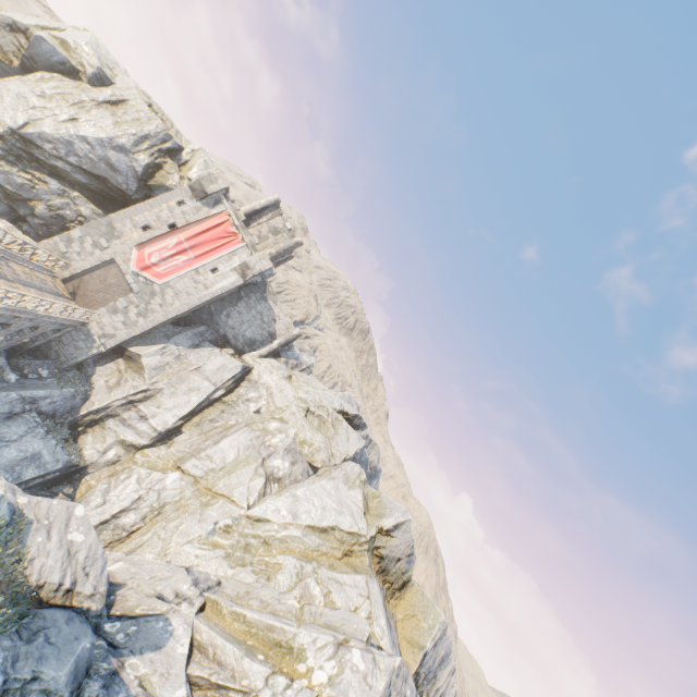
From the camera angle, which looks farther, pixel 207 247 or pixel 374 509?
pixel 207 247

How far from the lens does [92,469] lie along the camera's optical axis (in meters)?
22.7

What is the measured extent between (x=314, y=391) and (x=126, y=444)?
15.1m

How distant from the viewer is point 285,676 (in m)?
11.9

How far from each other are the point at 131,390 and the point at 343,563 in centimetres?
1950

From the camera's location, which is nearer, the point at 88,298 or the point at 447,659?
the point at 447,659

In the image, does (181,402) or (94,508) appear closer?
(94,508)

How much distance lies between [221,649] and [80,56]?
43.1 meters

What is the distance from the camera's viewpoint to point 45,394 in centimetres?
2316

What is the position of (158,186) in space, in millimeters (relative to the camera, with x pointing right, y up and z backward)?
(-16368, 13929, -30016)

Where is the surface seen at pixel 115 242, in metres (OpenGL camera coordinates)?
(-18.25, 8.34, -27.36)

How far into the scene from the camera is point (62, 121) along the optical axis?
26234 millimetres

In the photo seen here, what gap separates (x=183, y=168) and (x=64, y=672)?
3519 cm

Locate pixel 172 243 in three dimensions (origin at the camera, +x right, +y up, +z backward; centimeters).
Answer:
(-1432, 856, -2838)

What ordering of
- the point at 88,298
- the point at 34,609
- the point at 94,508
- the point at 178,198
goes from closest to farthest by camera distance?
the point at 34,609 < the point at 94,508 < the point at 88,298 < the point at 178,198

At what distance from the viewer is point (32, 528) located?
1084 centimetres

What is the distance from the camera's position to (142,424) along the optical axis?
2520 centimetres

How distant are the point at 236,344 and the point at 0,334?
16.0 m

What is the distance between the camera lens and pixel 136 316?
2781 centimetres

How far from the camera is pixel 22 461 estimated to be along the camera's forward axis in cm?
2017

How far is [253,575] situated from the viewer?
58.0ft

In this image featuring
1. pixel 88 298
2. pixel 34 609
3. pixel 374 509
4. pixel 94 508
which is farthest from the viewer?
pixel 88 298

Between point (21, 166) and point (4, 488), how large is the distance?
26726 millimetres
